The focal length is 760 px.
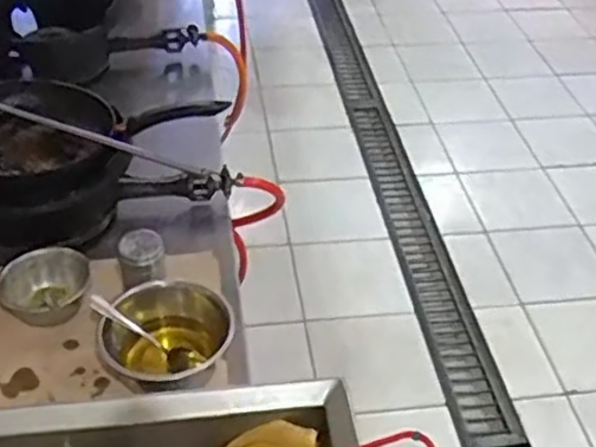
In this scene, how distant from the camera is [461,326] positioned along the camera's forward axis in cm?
204.4

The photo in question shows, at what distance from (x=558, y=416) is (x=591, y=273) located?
20.91 inches

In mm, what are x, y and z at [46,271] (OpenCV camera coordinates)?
(-364, 69, 1105)

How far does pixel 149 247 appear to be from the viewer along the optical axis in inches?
42.12

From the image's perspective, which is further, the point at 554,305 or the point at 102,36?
the point at 554,305

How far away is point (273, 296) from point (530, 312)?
2.274 ft

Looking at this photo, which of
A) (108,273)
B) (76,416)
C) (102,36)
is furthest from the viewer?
(102,36)

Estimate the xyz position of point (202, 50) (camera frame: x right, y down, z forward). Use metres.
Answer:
(-0.214, -0.389, 1.712)

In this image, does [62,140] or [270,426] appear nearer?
[270,426]

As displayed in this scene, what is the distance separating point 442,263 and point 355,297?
0.301 m

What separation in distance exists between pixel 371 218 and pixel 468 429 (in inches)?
32.17

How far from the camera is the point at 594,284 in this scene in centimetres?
214.0

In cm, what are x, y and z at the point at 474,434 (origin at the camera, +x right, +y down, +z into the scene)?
(40.9, 48.8, 176.3)

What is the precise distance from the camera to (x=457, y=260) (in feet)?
7.308

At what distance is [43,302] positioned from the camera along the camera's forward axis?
3.603 feet

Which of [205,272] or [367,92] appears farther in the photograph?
[367,92]

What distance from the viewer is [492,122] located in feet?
9.225

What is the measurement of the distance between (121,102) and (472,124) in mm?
1548

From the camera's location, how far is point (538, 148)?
8.691ft

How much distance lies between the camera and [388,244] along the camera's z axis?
88.51 inches

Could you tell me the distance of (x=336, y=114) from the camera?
2.736 meters

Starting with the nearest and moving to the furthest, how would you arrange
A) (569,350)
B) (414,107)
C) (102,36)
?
(102,36) < (569,350) < (414,107)

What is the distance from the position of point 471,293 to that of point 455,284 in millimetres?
51
